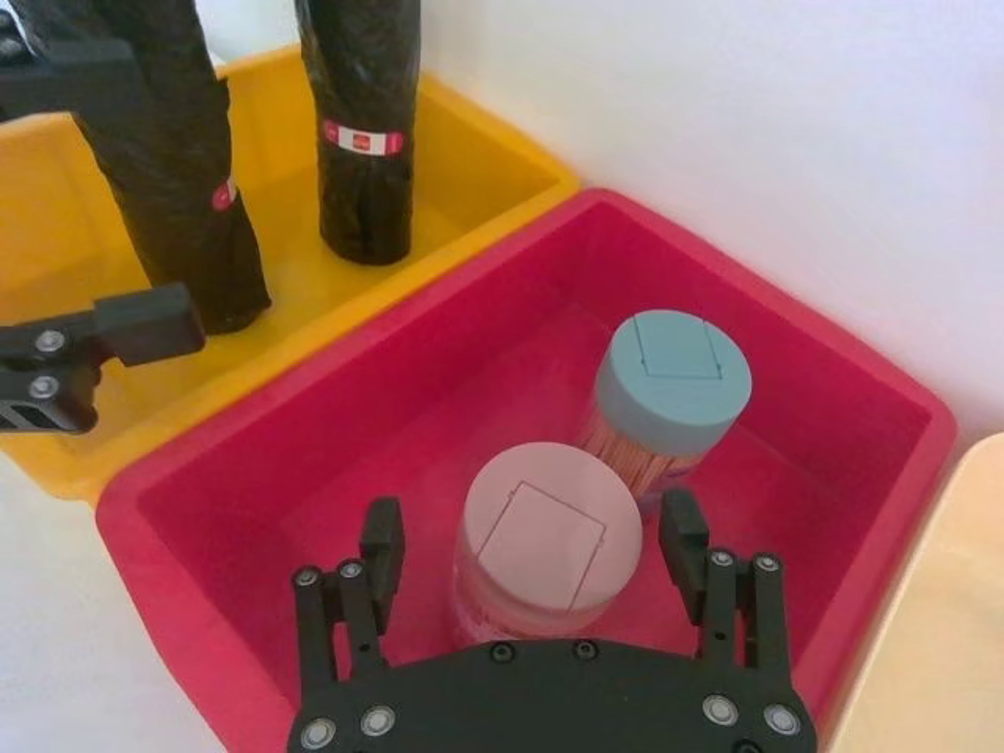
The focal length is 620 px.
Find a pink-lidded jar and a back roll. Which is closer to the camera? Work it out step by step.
Pink-lidded jar: at (545, 535), depth ≈ 16.0 cm
Back roll: at (363, 140), depth ≈ 26.4 cm
Comparison: 16.0 < 26.4
Answer: pink-lidded jar
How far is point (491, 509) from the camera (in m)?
0.16
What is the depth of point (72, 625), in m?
0.21
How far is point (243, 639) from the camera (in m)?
0.15
